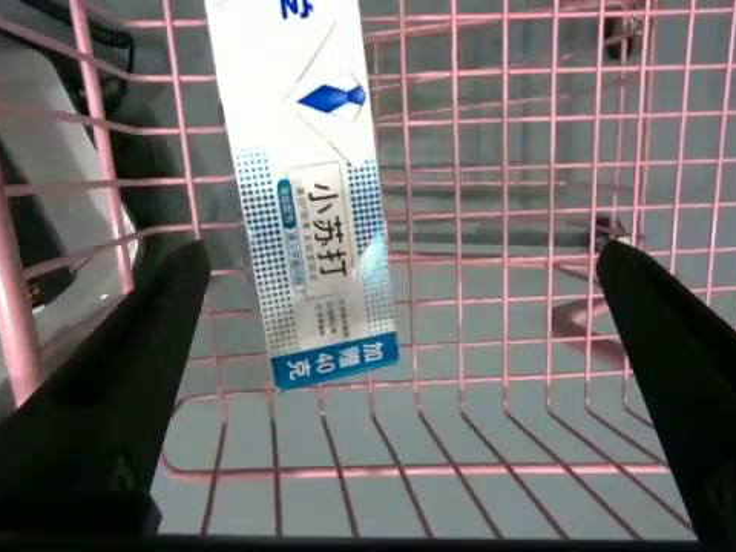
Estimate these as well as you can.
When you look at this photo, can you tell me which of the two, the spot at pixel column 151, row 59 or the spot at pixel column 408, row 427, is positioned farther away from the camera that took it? the spot at pixel column 408, row 427
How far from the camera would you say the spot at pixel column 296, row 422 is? 92.3 centimetres
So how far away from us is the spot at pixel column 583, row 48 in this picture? 81.3 centimetres
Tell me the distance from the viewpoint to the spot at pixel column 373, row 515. 97.5 centimetres
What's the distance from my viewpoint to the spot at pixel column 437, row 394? 91.2 centimetres
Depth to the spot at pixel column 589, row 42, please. 81.3 centimetres
